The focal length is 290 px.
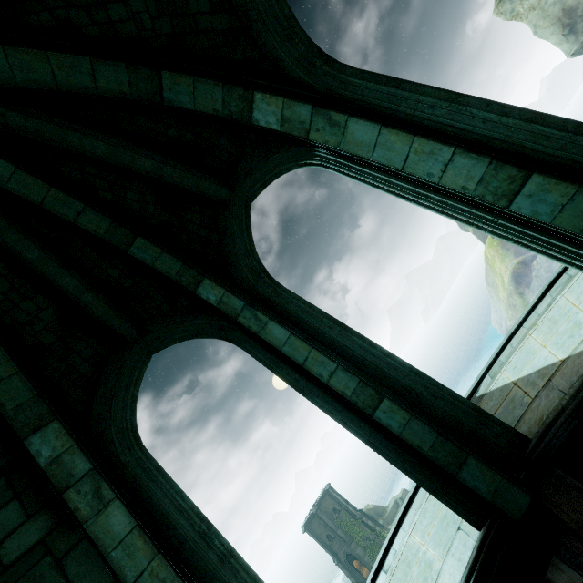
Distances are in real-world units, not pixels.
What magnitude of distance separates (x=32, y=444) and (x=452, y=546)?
19.8 ft

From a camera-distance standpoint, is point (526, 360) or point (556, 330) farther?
point (526, 360)

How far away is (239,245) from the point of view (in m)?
5.52

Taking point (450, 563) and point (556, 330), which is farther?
point (556, 330)

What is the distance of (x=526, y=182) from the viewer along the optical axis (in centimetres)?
300

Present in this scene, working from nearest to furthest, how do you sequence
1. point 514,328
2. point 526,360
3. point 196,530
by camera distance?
1. point 196,530
2. point 526,360
3. point 514,328

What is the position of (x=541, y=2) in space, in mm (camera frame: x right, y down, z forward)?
(26431, -30572, 30812)

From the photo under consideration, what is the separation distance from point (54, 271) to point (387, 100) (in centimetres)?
554

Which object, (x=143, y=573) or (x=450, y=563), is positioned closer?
(x=143, y=573)

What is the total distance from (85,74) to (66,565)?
599cm

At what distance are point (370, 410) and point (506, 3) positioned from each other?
165ft

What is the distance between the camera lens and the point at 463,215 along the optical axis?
12.6 ft

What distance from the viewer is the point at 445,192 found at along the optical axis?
11.8ft

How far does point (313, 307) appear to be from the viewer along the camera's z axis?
5129 mm

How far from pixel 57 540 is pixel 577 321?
7845 mm

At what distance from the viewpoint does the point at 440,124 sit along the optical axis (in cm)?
332

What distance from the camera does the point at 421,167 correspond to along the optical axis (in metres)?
3.50

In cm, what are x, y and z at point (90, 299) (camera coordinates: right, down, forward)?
(-349, 13, 506)

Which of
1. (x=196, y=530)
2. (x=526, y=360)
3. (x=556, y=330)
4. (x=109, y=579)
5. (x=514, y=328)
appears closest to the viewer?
(x=109, y=579)

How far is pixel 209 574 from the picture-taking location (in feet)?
11.8

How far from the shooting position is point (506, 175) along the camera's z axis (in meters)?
3.07

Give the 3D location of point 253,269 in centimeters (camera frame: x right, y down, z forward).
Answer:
(-72, -42, 552)

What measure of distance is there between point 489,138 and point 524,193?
688 mm
